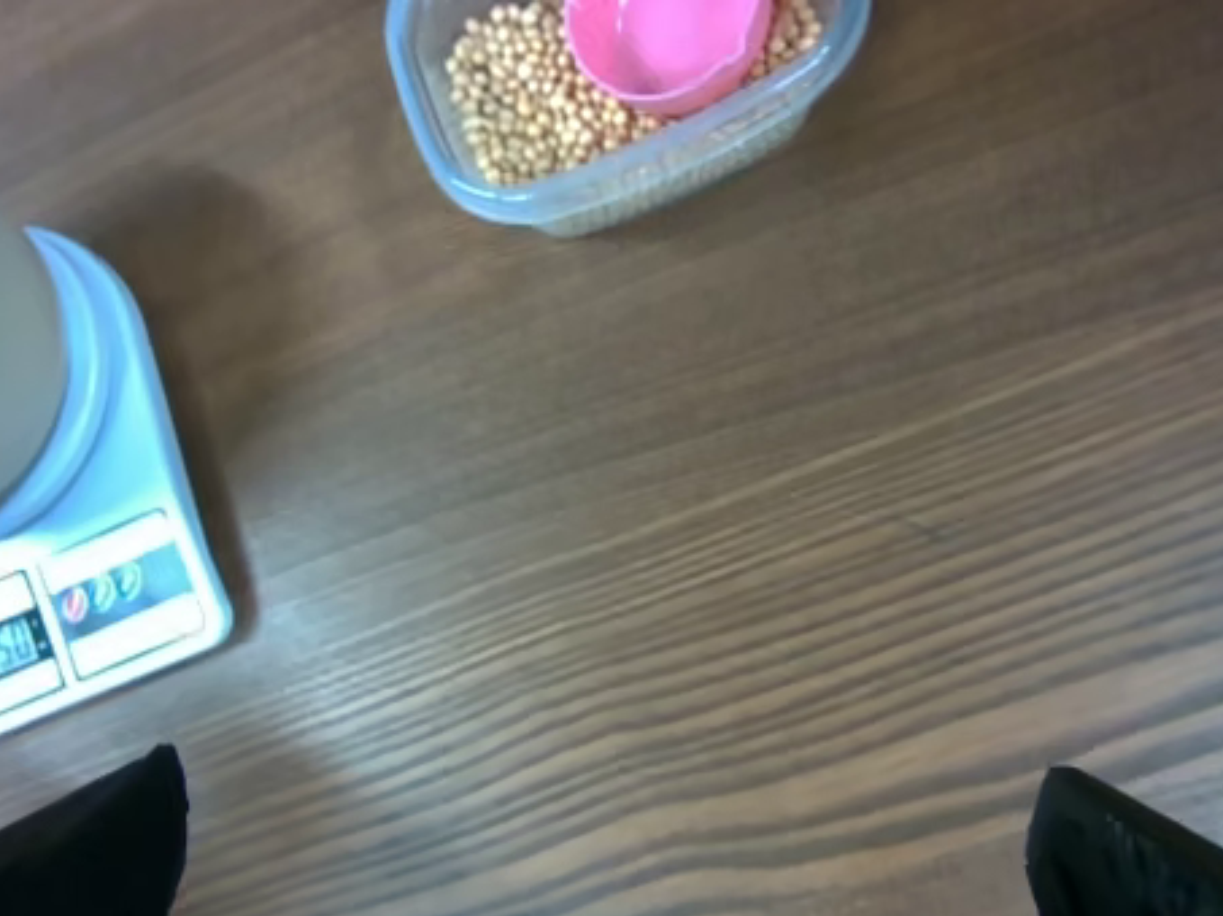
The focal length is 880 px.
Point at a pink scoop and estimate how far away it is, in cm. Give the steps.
Position in the image: (668, 52)
Edge pixels: (576, 58), (754, 58)
Size in the image = 754 - 576 = 178 px
Physical size ≈ 6.6 cm
Distance = focal length × physical size / size in the image = 880 × 6.6 / 178 = 32.6 cm
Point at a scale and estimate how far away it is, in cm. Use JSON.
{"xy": [58, 595], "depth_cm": 37.4}
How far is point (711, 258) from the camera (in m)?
0.35
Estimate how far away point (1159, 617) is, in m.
0.30
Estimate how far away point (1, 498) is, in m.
0.36
